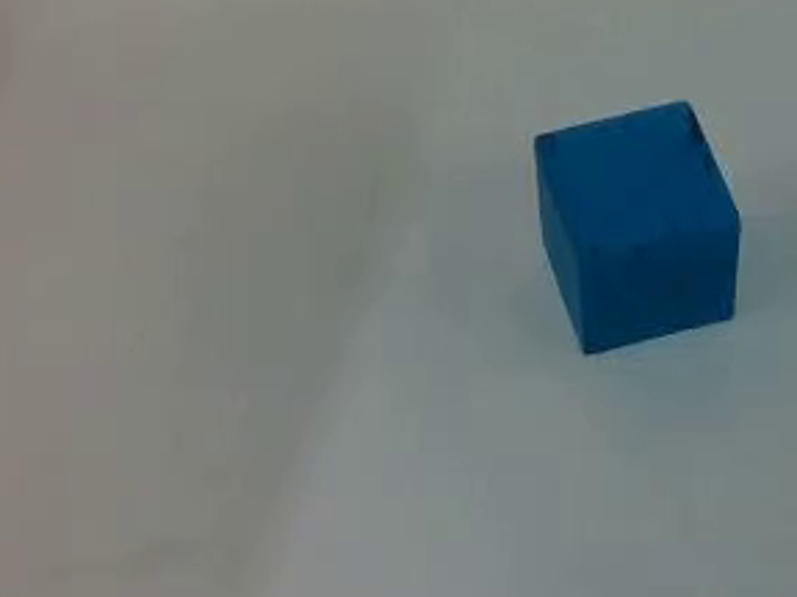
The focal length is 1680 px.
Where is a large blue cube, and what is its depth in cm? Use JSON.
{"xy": [640, 225], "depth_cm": 48.0}
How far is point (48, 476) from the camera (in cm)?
49.2
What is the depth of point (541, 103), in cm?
57.9
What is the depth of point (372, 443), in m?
0.497
